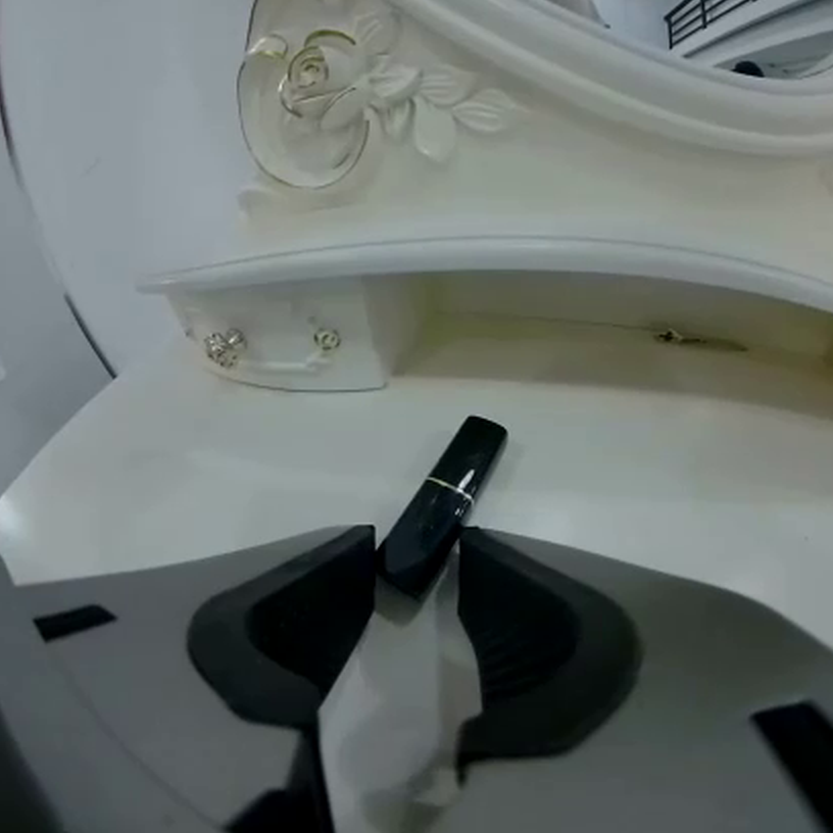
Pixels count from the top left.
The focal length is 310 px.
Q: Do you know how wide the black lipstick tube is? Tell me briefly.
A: The black lipstick tube is roughly 2.0 cm across.
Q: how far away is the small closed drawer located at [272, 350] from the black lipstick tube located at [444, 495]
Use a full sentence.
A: The estimated distance from the small closed drawer to the black lipstick tube is 12.7 cm.
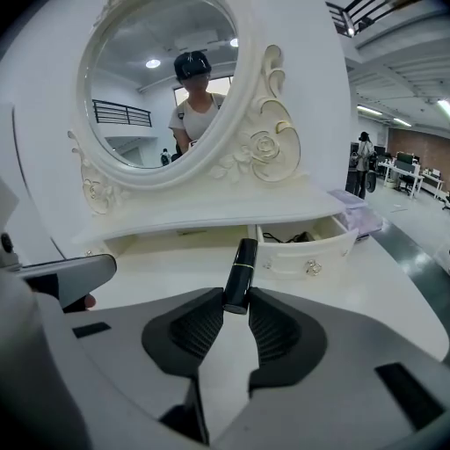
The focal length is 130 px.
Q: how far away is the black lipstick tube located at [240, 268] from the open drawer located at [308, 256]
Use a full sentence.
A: The estimated distance from the black lipstick tube to the open drawer is 11.0 cm.
